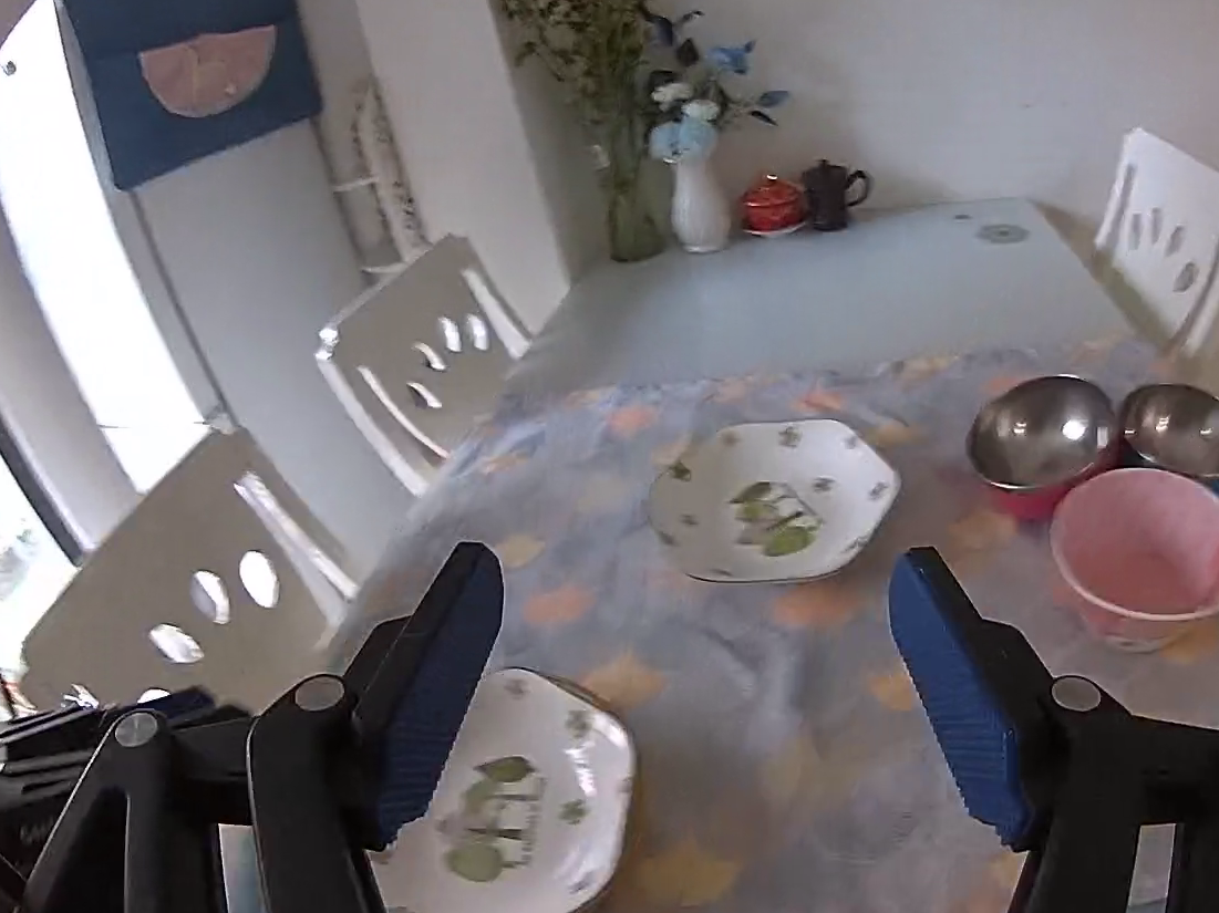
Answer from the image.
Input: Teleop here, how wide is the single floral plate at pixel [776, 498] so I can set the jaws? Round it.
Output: About 20 cm
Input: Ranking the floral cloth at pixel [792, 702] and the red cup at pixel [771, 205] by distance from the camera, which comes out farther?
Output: The red cup
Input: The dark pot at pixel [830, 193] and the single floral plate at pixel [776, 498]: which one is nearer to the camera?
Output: The single floral plate
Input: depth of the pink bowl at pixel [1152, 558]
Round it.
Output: About 39 cm
